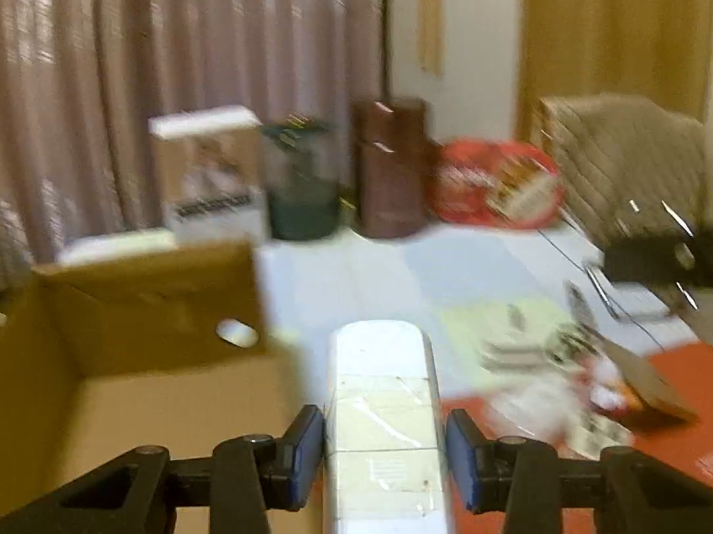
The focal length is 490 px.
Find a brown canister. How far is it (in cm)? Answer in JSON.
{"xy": [391, 168], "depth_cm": 65.5}
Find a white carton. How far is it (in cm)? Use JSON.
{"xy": [213, 171], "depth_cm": 58.9}
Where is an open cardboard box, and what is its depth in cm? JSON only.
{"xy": [91, 382], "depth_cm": 42.5}
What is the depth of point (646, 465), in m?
0.083
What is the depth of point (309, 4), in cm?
129.3
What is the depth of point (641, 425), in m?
0.389
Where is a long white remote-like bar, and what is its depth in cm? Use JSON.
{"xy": [384, 408], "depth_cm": 14.5}
